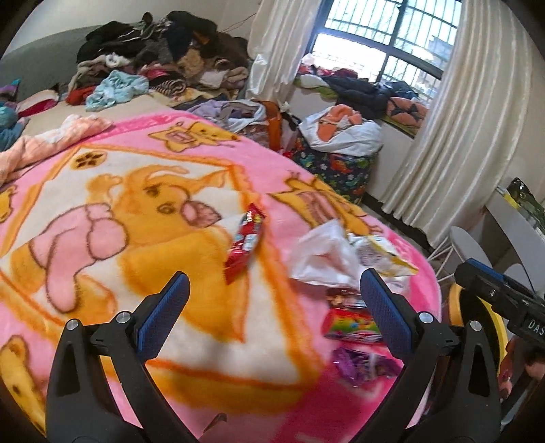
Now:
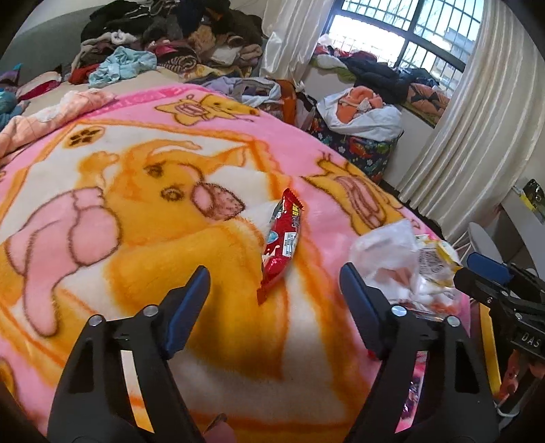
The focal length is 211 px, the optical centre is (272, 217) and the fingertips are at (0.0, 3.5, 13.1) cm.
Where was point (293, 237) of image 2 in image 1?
[253, 237]
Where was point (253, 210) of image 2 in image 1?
[227, 220]
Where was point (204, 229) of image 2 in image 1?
[189, 233]
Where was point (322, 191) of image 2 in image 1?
[285, 204]
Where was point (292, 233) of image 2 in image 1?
[253, 234]
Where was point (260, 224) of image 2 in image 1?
[230, 230]
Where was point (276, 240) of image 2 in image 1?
[240, 239]
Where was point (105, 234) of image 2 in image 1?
[115, 238]
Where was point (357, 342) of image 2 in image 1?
[308, 319]
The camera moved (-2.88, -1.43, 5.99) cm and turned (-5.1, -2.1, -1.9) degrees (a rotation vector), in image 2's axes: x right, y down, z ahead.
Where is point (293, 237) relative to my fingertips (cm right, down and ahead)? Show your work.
Same point in image 1: (253, 237)
Lens distortion: small
Without the rotation = (253, 237) rotated by (5.1, 2.1, 1.9) degrees = (261, 218)
Parallax in x = 261 − 293 = -32 px
Pixels from centre = 261 − 272 = -11 px
Depth = (focal length × move right − pixels from centre × move ahead) / parallax = (211 × (-2.88) − (-11) × 5.99) / (-32) = (-607.68 − (-65.89)) / (-32) = -541.79 / (-32) = 16.9 cm
Right of the camera = (x − centre x) × depth / focal length = (293 − 272) × 16.9 / 211 = 1.7 cm
Down from the camera = (y − centre y) × depth / focal length = (237 − 217) × 16.9 / 211 = 1.6 cm
From the fingertips = (right, down, depth) − fingertips = (1.7, 1.6, 16.9) − (0.0, 3.5, 13.1) = (1.7, -1.9, 3.8) cm
Between the fingers? no
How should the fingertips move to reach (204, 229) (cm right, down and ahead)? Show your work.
Same point in image 1: (189, 233)
Lens distortion: small
Without the rotation = (189, 233) rotated by (5.1, 2.1, 1.9) degrees = (198, 212)
Parallax in y = 212 − 229 = -17 px
Pixels from centre = 212 − 217 = -5 px
Depth = (focal length × move down − pixels from centre × move ahead) / parallax = (211 × (-1.43) − (-5) × 5.99) / (-17) = (-301.73 − (-29.95)) / (-17) = -271.78 / (-17) = 16.0 cm
Right of the camera ≈ -5.3 cm
Down from the camera ≈ 1.0 cm
From the fingertips = (right, down, depth) − fingertips = (-5.3, 1.0, 16.0) − (0.0, 3.5, 13.1) = (-5.3, -2.5, 2.9) cm
Between the fingers? no
